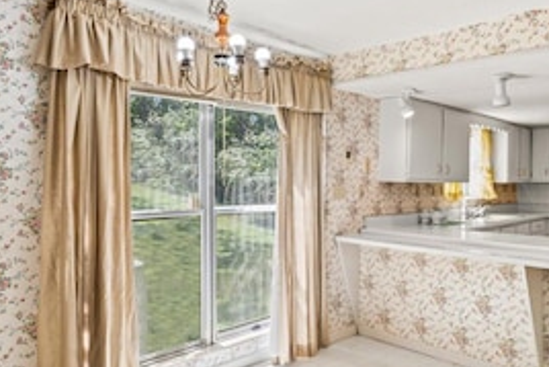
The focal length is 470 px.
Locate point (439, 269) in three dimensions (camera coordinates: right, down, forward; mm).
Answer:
(1245, 632, 3291)

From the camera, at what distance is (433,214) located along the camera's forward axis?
15.0ft

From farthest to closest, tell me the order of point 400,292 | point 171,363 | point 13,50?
point 400,292
point 171,363
point 13,50

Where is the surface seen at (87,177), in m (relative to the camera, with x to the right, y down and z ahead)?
(-0.90, -0.03, 2.49)

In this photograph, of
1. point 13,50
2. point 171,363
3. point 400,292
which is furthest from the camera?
point 400,292

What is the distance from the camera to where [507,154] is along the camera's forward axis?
18.0ft

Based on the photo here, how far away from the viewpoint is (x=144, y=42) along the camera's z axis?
8.75 ft

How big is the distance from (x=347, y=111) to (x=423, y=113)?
0.71 m

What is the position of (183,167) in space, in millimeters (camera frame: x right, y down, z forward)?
(-555, -110, 3176)

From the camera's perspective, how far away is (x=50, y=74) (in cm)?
248

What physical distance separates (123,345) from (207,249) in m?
0.87

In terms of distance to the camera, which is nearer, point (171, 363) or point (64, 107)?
point (64, 107)

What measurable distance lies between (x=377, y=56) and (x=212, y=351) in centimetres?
236

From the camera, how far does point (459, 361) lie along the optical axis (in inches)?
125

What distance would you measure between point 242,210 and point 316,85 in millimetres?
1077

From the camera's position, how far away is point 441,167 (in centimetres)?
413

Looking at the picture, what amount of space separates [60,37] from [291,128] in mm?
1561

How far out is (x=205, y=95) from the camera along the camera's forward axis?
2.97 m

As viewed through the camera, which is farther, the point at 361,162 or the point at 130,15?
the point at 361,162

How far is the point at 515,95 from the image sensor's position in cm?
376

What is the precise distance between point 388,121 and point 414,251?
128cm

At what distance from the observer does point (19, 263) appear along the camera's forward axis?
2.43 m
